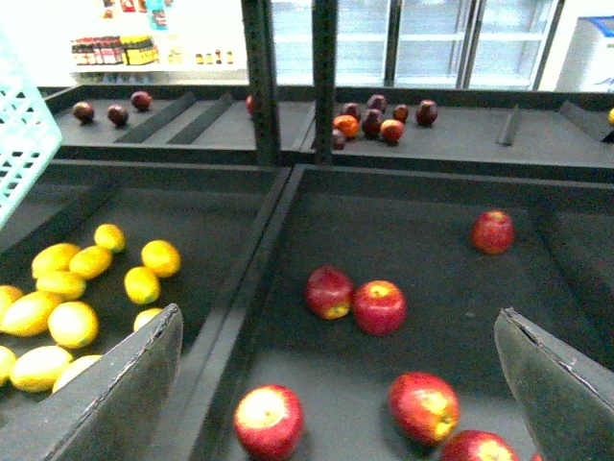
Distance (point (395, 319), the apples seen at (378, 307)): 3 cm
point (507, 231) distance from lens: 75 cm
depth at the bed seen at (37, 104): no bed in this image
